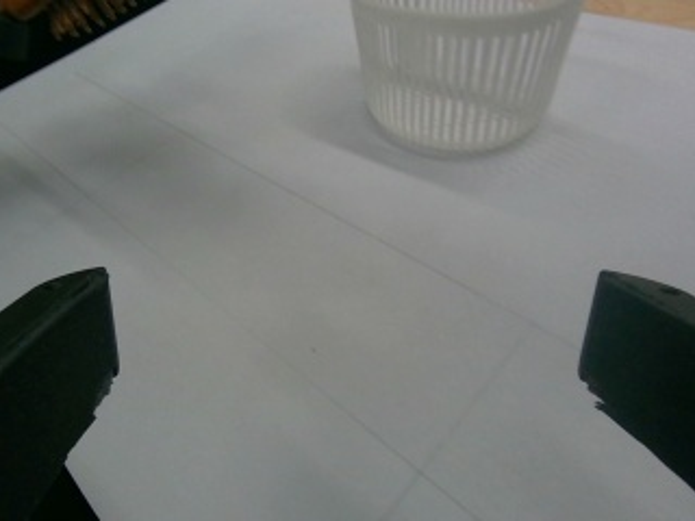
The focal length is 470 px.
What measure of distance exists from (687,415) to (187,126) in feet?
1.271

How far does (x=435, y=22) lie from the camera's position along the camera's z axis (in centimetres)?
25.3

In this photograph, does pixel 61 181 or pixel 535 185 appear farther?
pixel 61 181

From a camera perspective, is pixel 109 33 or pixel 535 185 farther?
pixel 109 33

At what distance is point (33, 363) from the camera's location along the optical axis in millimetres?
61

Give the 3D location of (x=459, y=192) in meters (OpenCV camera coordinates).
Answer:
(0.069, -0.043, 0.304)

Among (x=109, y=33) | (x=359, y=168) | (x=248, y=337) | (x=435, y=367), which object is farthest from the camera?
(x=109, y=33)

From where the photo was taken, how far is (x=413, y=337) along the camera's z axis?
0.244 meters

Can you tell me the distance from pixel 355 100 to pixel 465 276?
18.9 centimetres

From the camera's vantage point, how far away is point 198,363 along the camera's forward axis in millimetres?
247

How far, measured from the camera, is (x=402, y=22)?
0.865 feet

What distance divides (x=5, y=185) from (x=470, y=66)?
36.9cm

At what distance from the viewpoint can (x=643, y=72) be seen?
0.358m

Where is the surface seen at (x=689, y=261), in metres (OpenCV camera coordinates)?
(0.173, 0.001, 0.255)

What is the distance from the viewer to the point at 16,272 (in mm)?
304

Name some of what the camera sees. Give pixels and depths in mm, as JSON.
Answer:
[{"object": "basket", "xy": [461, 70], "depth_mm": 271}]

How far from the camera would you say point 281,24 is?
0.481 m

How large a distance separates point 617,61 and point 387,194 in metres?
0.213
